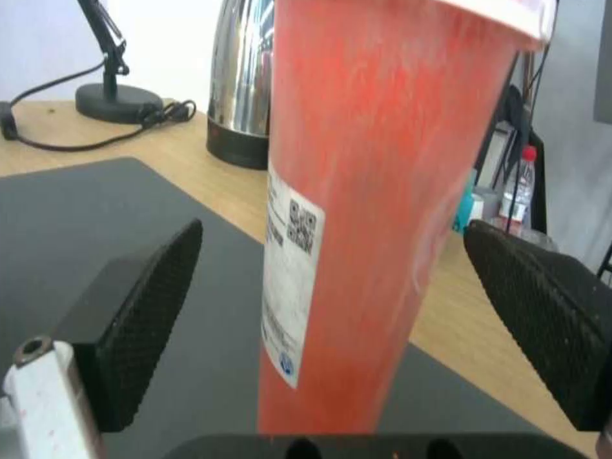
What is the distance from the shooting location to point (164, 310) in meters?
0.095

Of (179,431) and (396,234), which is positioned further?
(179,431)

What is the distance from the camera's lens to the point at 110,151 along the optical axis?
0.453 metres

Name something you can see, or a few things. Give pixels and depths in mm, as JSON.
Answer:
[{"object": "cup", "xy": [376, 209], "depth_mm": 91}]

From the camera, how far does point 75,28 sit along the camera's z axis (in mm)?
851

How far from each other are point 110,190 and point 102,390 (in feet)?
1.140

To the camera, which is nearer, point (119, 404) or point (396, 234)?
point (119, 404)

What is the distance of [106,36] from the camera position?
0.576 metres

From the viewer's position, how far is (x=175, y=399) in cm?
18.6

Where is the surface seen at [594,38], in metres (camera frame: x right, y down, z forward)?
(1.664, -0.826, 1.786)

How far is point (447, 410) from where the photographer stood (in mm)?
223

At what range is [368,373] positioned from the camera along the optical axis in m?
0.119

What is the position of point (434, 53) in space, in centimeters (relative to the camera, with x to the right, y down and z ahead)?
(3.1, -3.2, 7.6)

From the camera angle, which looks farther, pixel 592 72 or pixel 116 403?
pixel 592 72

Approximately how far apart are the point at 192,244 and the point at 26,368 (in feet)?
0.190

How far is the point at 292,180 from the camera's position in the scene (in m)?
0.101

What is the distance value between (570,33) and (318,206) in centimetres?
251.4

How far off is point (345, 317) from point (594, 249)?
104.93 inches
